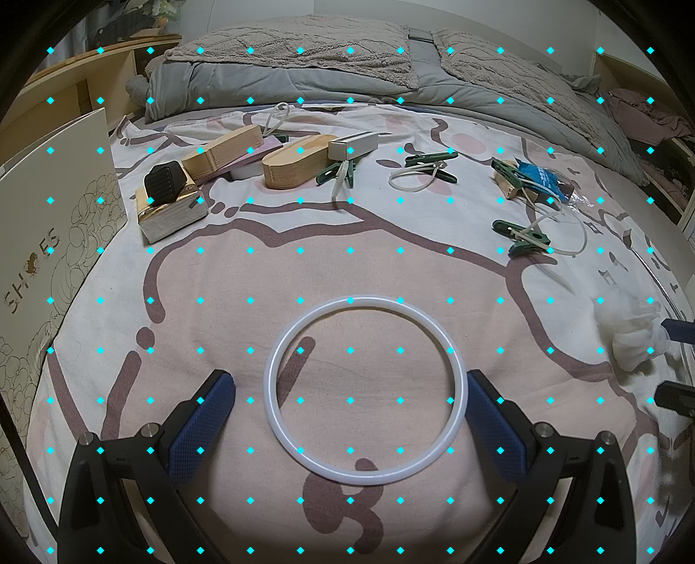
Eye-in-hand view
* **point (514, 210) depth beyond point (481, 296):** 7.4 cm
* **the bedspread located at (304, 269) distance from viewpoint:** 14.0 cm
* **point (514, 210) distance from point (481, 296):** 14.1 cm
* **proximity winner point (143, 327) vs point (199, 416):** point (199, 416)
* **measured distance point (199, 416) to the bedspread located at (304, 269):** 9.1 cm
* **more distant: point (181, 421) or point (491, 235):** point (491, 235)
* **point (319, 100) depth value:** 51.5 cm
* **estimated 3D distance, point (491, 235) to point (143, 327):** 23.3 cm
